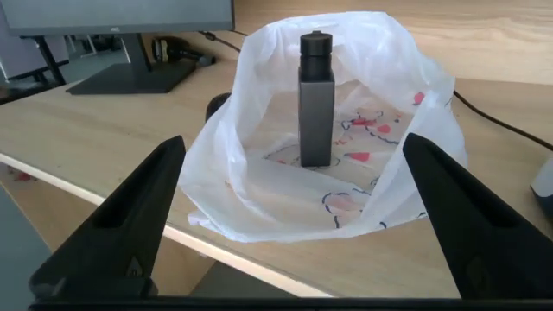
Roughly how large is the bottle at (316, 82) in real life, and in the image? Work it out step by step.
Actual size ≈ 14.2 cm
Endpoints: (315, 166), (318, 31)
Apparent size = √((318 − 315)² + (166 − 31)²) = 135 px
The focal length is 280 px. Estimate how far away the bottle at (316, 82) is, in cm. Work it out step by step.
Distance from the camera = focal length × actual size / apparent size = 280 × 14.2 / 135 = 29.5 cm
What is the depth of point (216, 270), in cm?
124.2
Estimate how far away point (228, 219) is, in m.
0.212
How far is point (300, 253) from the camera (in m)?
0.234
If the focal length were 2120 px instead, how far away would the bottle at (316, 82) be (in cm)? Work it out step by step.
Distance from the camera = focal length × actual size / apparent size = 2120 × 14.2 / 135 = 223.0 cm
